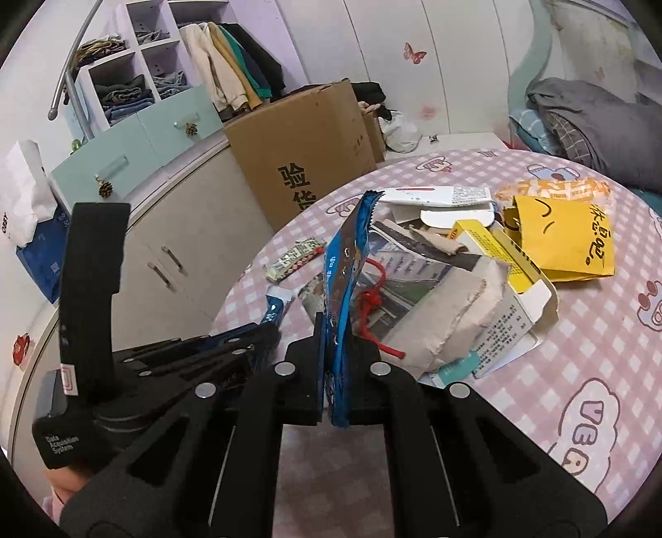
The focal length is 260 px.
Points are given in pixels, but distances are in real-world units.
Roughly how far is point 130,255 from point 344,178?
0.738 meters

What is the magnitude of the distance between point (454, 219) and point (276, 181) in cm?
85.5

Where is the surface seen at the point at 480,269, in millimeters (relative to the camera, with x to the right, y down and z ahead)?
(76, 7, 116)

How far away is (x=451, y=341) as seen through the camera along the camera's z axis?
4.14 inches

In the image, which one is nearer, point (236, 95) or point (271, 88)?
point (236, 95)

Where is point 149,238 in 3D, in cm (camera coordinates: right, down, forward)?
(-54.3, -5.0, 61.1)

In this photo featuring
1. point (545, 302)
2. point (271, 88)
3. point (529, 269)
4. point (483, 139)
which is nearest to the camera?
point (545, 302)

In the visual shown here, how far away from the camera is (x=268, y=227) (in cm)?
113.9

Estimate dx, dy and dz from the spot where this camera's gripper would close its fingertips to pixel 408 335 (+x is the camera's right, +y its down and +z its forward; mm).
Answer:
(37, 4, -9)

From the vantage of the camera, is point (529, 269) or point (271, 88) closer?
point (529, 269)

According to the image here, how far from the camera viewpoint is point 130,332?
0.528 m

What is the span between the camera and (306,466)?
0.366 feet

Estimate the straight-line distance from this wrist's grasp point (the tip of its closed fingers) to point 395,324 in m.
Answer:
0.033

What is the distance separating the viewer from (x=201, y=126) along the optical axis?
2.781 ft

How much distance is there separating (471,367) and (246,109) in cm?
127.8

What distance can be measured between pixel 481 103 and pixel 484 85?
0.360 feet

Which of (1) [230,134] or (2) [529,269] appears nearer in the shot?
(2) [529,269]

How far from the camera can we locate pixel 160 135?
0.683m

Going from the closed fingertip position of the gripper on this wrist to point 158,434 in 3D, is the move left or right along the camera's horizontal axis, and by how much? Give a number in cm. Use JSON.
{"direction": "left", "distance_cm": 4.7}

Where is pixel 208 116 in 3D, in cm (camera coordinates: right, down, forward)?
(-52.3, -58.0, 86.5)

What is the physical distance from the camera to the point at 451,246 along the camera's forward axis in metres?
0.146

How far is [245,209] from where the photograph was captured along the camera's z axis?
1.002 meters

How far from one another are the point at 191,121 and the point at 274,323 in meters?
0.987

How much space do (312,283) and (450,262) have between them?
12.3 cm

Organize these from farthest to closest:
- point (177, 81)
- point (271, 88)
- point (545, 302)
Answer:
point (271, 88) → point (177, 81) → point (545, 302)

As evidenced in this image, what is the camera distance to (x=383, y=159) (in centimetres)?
117.3

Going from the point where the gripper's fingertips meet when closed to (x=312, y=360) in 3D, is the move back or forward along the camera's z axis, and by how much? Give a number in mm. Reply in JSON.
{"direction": "back", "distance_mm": 41}
